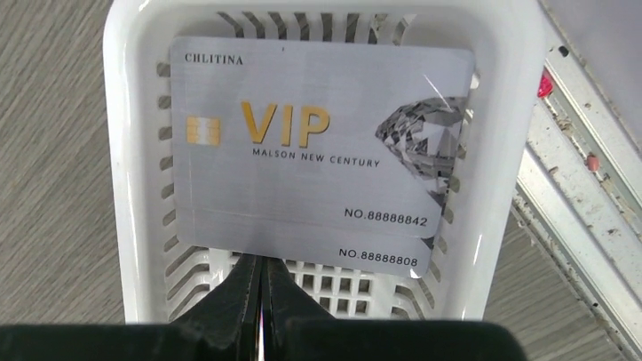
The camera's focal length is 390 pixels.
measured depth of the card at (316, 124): 10.8 centimeters
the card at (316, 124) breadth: 8.2 centimeters
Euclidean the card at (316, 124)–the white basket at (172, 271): 6.9 centimeters
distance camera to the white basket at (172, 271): 13.3 centimeters
